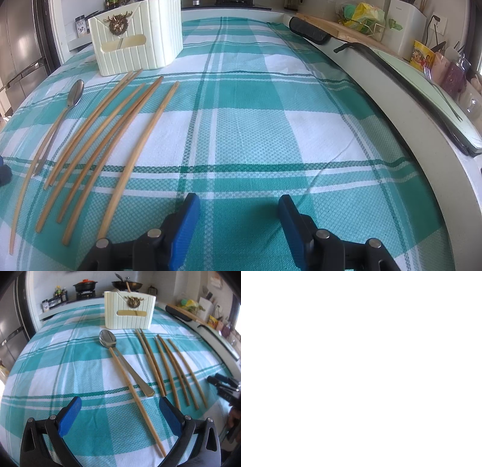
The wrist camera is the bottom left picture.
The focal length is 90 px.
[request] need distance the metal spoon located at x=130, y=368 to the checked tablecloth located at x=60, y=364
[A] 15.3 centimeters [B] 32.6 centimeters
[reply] A
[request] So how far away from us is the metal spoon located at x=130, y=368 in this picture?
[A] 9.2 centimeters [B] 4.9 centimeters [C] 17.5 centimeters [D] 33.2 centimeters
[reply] C
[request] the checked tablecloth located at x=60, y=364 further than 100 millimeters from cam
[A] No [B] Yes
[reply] B
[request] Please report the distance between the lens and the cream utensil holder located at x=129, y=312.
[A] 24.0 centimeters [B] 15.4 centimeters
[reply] A
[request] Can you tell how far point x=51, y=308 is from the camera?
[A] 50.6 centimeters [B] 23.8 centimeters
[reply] A
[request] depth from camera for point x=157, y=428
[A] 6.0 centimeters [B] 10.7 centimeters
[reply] B
